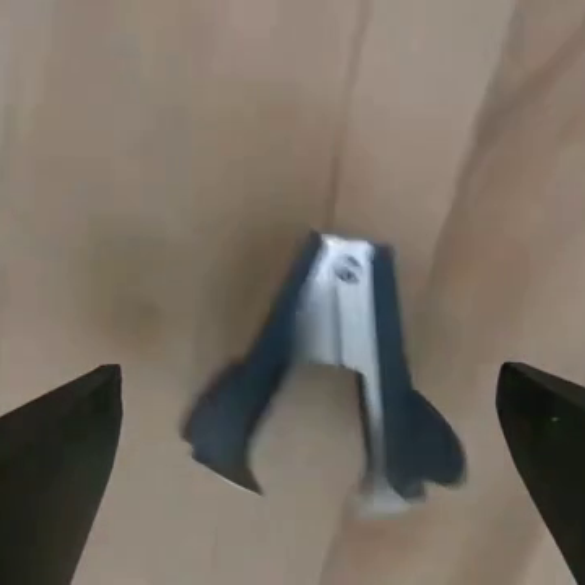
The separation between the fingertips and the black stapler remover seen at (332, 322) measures 13 mm.
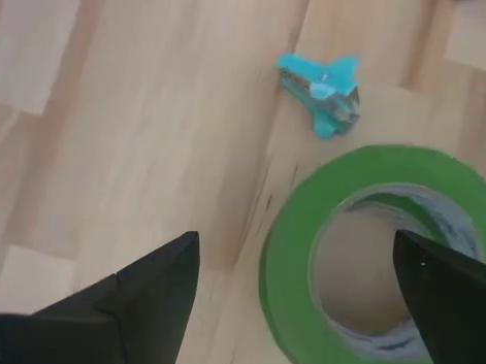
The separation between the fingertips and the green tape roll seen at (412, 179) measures 80 mm.
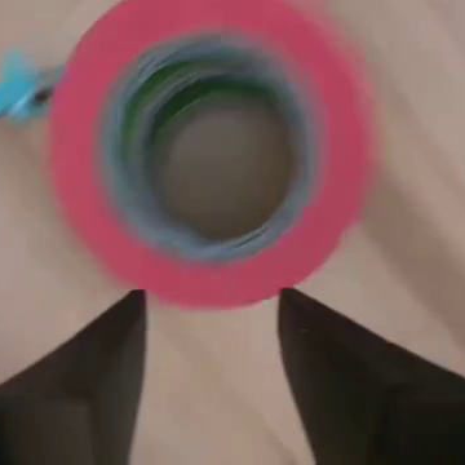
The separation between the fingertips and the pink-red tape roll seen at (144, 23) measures 106 mm.
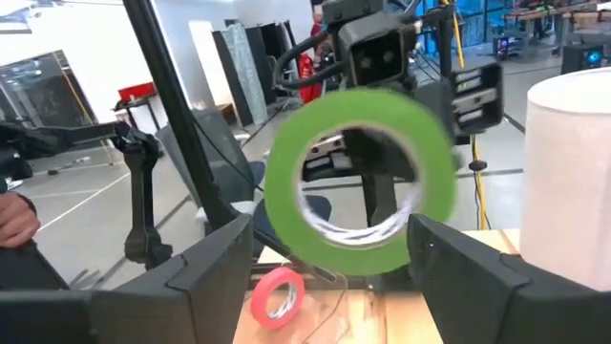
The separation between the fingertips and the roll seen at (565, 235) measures 404 mm.
